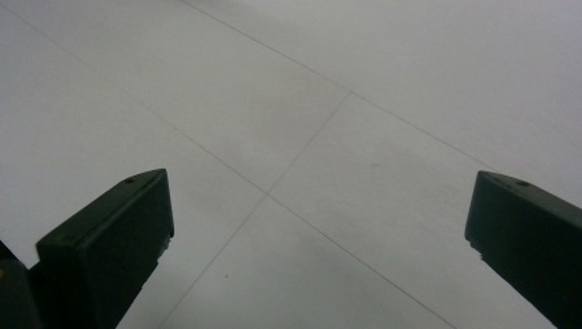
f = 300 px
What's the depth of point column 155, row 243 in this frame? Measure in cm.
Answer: Roughly 8.1 cm from the viewpoint.
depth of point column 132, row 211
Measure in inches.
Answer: 2.8 in from the camera.
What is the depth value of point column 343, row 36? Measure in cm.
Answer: Its depth is about 22.8 cm.
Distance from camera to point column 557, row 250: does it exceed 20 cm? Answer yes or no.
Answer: no
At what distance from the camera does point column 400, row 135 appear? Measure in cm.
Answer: 19.1 cm.
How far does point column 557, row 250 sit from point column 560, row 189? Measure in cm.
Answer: Just about 14.7 cm.
